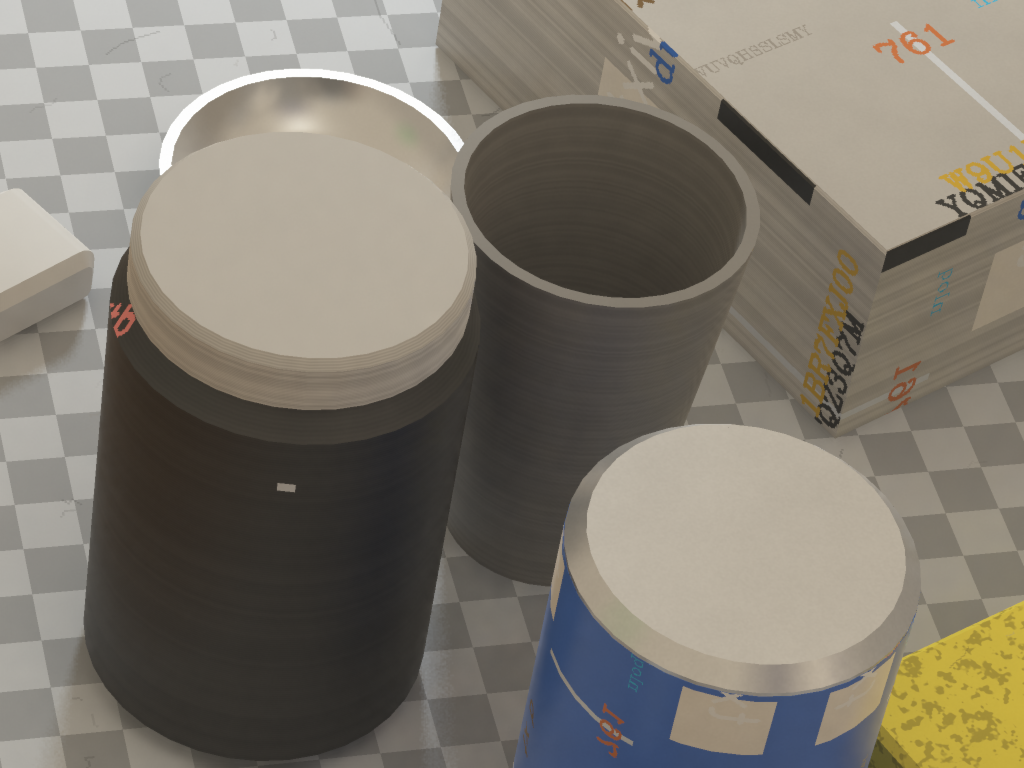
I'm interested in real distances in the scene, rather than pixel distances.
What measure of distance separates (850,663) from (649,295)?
0.17 m

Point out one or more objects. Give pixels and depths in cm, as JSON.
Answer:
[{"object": "cup", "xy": [571, 350], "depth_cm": 84.0}]

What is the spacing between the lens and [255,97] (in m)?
1.00

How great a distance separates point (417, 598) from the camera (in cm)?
84.1

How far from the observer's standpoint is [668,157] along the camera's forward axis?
87.9 cm

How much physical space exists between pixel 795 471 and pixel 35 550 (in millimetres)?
201

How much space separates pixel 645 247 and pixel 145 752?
0.546 feet

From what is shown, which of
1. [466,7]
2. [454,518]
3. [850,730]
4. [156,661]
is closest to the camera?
[850,730]

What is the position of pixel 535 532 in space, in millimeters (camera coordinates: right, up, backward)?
(6, -35, -892)

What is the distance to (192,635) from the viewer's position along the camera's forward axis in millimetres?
825

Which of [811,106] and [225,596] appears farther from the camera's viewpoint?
[811,106]

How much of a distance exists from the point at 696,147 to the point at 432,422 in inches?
4.57

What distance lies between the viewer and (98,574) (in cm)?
84.4

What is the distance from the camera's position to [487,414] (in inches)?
34.25

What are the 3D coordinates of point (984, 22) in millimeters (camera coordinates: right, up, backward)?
(121, 93, -977)

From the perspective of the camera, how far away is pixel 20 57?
3.335 feet

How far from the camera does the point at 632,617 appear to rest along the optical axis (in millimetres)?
756
